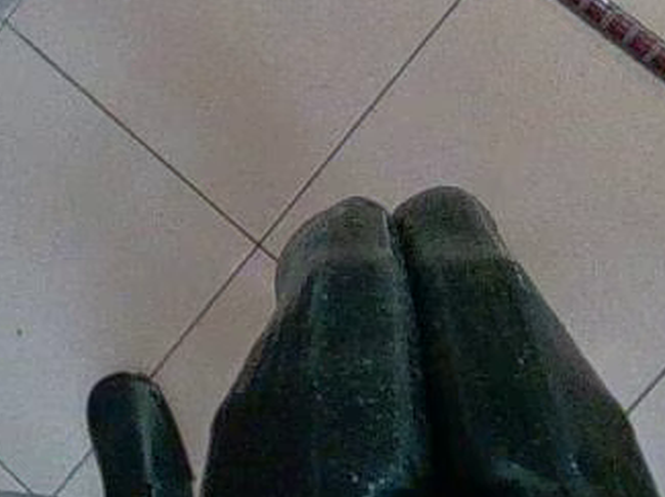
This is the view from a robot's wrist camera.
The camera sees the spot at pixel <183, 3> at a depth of 671 millimetres.
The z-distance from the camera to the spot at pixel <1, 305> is 719 millimetres.
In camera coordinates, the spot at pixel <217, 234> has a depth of 679 millimetres.
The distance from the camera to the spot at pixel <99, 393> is 699 millimetres.
